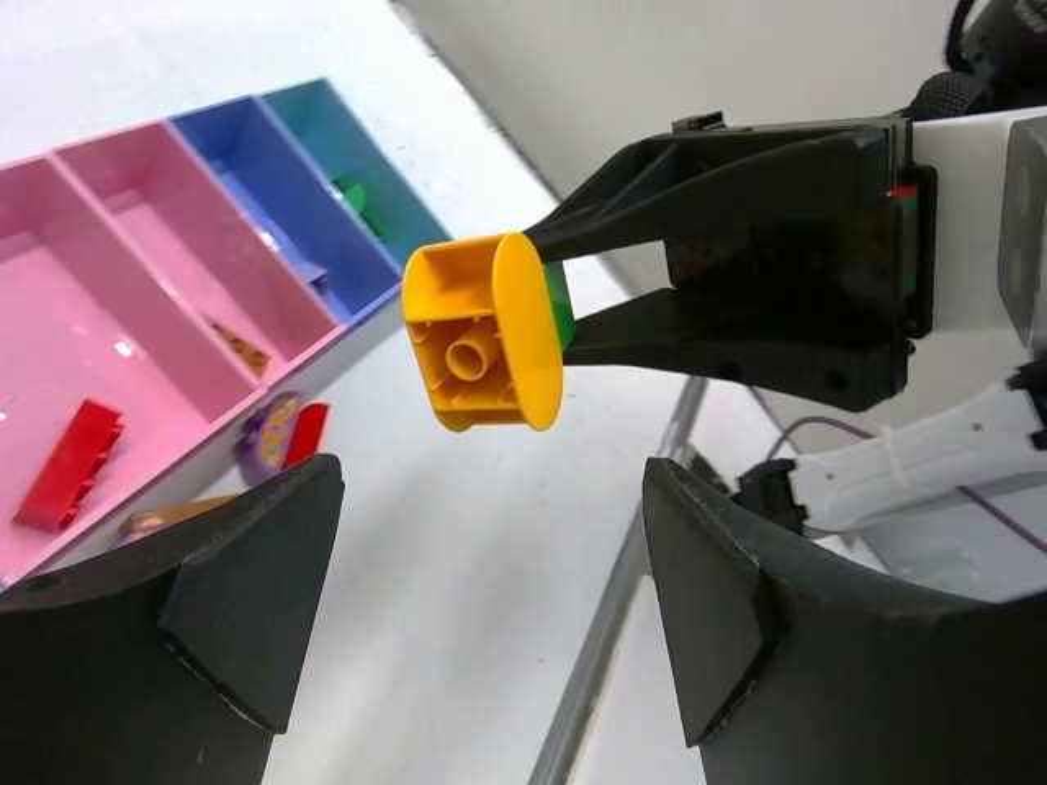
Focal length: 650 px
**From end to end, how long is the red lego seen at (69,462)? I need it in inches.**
2.7in.

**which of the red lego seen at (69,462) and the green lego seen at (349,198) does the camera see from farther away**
The green lego.

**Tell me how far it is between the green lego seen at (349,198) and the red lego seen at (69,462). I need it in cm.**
27.2cm.

